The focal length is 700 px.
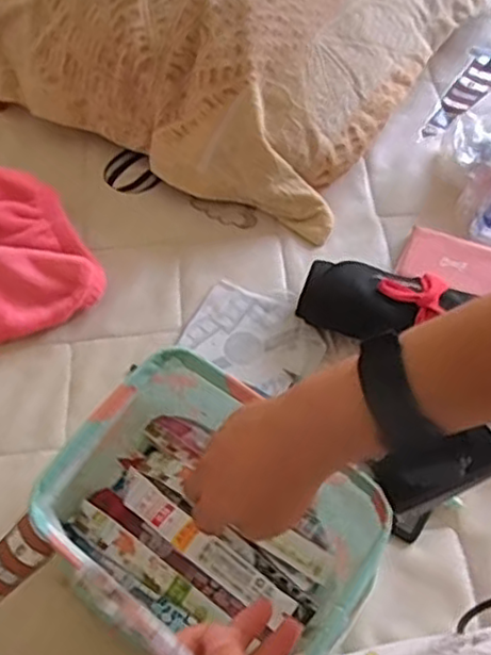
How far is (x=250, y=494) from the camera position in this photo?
0.416m

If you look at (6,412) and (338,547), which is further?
(6,412)

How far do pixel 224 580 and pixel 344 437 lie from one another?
7.38 inches

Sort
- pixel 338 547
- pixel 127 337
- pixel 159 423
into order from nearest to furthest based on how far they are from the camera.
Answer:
pixel 338 547 → pixel 159 423 → pixel 127 337

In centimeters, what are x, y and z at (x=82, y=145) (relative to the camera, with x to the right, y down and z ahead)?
(-18.6, -20.8, 78.2)

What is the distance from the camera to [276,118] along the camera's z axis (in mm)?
680

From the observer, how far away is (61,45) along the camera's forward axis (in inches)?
28.90

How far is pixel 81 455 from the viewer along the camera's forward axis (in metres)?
0.467

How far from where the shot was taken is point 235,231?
72.2cm

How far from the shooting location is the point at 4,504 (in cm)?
56.5

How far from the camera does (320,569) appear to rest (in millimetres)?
521

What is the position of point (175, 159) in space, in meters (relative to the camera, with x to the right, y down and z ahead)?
(-0.073, -0.173, 0.711)

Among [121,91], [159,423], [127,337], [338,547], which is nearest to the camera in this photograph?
[338,547]

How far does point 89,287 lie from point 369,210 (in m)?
0.301

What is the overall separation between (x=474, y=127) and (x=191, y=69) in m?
0.294

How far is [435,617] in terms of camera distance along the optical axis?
0.539 m

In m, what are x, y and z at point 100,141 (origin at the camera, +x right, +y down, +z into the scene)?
(-0.164, -0.211, 0.776)

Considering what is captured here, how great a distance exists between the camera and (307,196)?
27.84 inches

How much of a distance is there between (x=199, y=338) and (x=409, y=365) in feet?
1.022

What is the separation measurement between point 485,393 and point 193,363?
0.212 metres

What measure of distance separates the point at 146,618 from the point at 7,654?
25.6cm

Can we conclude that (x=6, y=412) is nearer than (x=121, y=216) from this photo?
Yes

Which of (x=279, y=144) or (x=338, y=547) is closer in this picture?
(x=338, y=547)
